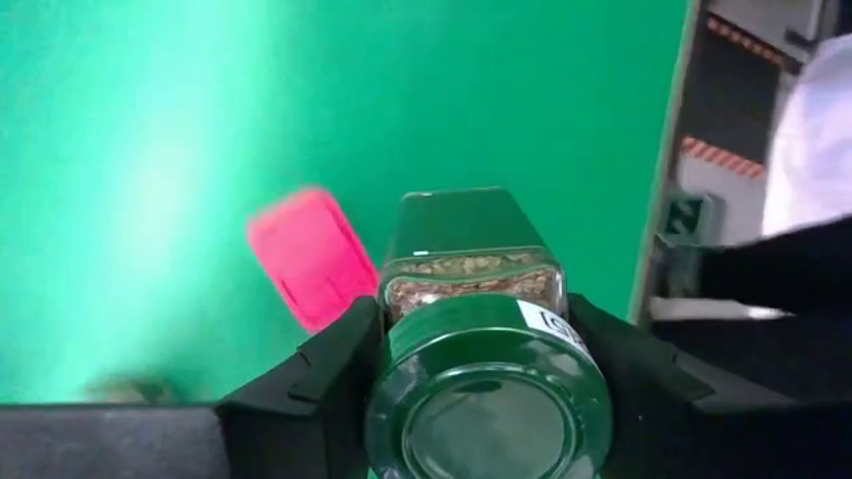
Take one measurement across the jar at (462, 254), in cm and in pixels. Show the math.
Physical size ≈ 3.9 cm
Opposite edges: (386, 260), (547, 249)
Size in the image = sqrt((547 - 386)^2 + (260 - 249)^2) = 161 px
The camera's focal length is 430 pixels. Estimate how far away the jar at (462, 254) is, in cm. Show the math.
Depth = focal length * physical size / size in the image = 430 * 3.9 / 161 = 10.4 cm
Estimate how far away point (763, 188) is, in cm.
207.2
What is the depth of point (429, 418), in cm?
7.2
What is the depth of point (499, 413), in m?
0.073
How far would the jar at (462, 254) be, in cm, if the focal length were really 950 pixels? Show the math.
Depth = focal length * physical size / size in the image = 950 * 3.9 / 161 = 23.0 cm
